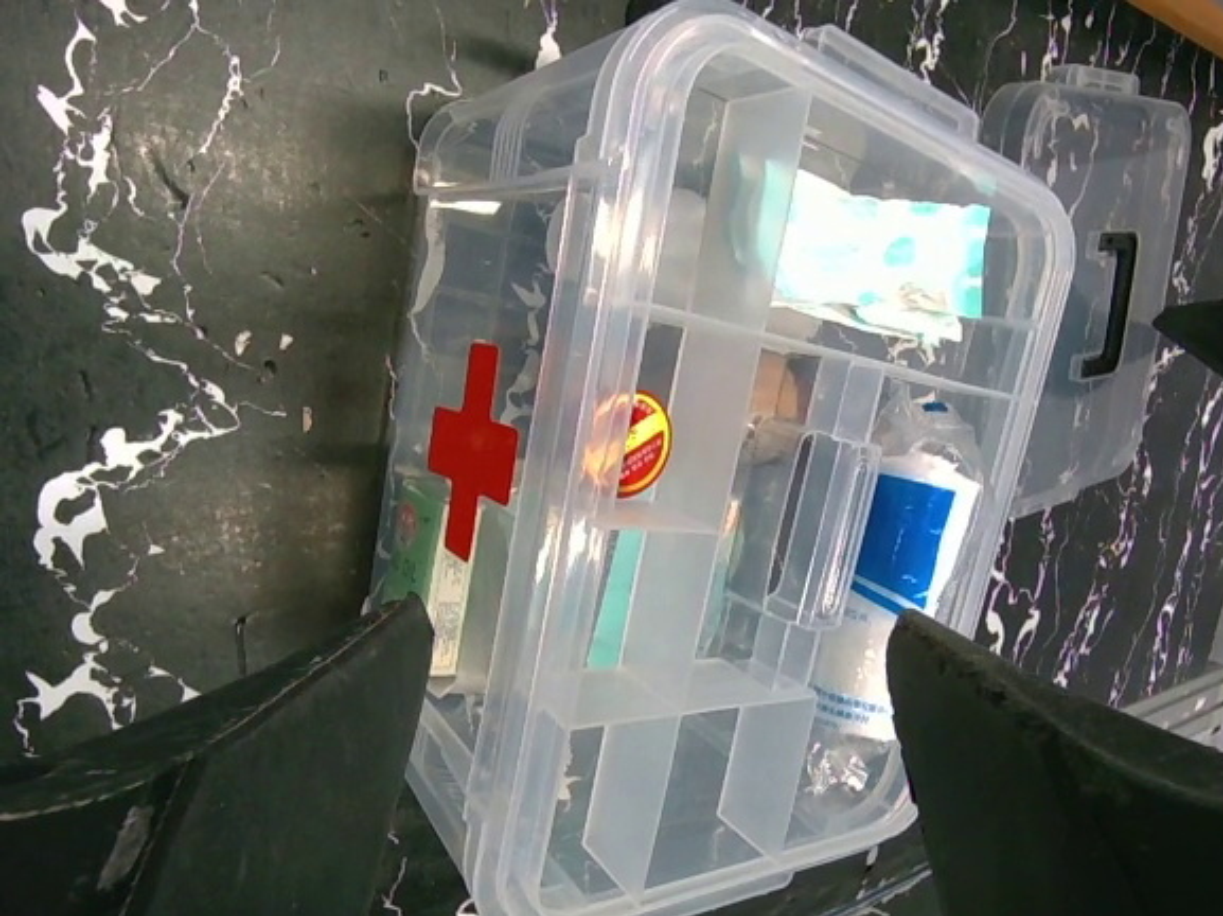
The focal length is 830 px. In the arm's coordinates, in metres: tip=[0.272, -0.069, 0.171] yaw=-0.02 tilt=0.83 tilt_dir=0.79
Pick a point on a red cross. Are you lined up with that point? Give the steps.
Red cross: at (473, 450)
Where the gripper would land, going straight down: (558, 565)
Offset right in the picture ≈ 0.007 m (measured parallel to the ground, though from here the point appears left of the landing spot)
Offset up in the picture ≈ 0.013 m
Picture right, in the arm's axes = (cos(yaw), sin(yaw)) = (cos(-0.02), sin(-0.02)) = (1.000, -0.020)
Picture up, in the arm's axes = (-sin(yaw), cos(yaw)) = (0.020, 1.000)
Move = offset right × picture right + offset up × picture up = 0.007 × (1.000, -0.020) + 0.013 × (0.020, 1.000) = (0.007, 0.013) m
Target = tip + move = (0.272, -0.069) + (0.007, 0.013) = (0.279, -0.056) m
Length of the move = √(0.007² + 0.013²) = 0.015 m
Lined up (within 0.02 m)? 0.015 < 0.02, so yes
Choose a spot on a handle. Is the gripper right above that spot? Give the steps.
Handle: at (1124, 244)
Where the gripper would land, going straight down: (558, 565)
Offset right in the picture ≈ 0.414 m
Offset up in the picture ≈ 0.067 m
Picture right, in the arm's axes = (cos(yaw), sin(yaw)) = (cos(-0.02), sin(-0.02)) = (1.000, -0.020)
Picture up, in the arm's axes = (-sin(yaw), cos(yaw)) = (0.020, 1.000)
Move = offset right × picture right + offset up × picture up = 0.414 × (1.000, -0.020) + 0.067 × (0.020, 1.000) = (0.415, 0.059) m
Target = tip + move = (0.272, -0.069) + (0.415, 0.059) = (0.687, -0.010) m
Length of the move = √(0.415² + 0.059²) = 0.419 m
Lined up (within 0.02 m)? 0.419 ≥ 0.02, so no
